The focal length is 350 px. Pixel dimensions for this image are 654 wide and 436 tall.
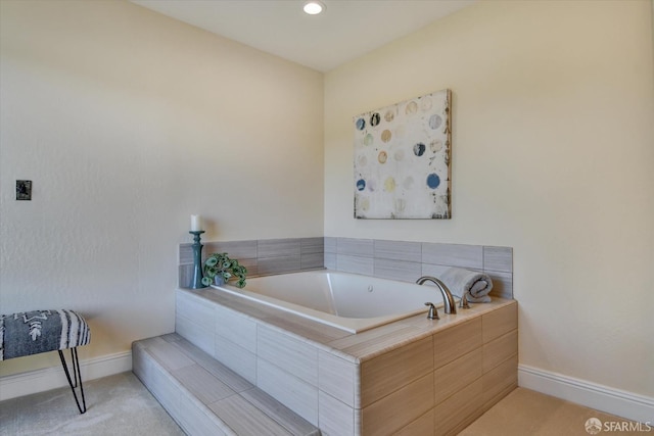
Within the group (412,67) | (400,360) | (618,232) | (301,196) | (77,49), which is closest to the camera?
(400,360)

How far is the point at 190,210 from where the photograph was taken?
2.58 m

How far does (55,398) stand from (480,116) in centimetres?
304

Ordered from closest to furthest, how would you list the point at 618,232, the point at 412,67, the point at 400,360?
the point at 400,360 < the point at 618,232 < the point at 412,67

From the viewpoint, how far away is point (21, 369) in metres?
1.95

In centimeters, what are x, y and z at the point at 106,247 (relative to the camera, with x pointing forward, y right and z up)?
(222, -141, -19)

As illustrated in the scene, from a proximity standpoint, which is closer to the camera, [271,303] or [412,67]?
[271,303]

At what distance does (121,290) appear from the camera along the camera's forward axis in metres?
2.28

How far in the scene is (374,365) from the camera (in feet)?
4.09

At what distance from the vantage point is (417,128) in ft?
8.43

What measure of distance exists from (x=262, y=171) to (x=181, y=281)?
110cm

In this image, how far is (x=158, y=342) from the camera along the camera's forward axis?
2293 millimetres

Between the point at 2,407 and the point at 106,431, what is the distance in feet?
2.28

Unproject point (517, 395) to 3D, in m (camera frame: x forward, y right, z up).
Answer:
(1.96, 1.08, -1.01)

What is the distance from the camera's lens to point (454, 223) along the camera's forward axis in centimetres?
240

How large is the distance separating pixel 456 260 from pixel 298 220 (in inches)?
57.6

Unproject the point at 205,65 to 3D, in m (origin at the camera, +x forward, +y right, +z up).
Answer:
(2.68, -0.93, 1.17)

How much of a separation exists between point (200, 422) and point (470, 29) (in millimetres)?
2749

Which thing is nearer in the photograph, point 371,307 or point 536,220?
point 536,220

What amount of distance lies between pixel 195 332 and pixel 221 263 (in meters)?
0.51

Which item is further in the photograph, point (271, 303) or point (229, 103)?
point (229, 103)

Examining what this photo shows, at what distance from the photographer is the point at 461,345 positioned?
1.66 metres

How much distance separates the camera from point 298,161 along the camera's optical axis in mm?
3252
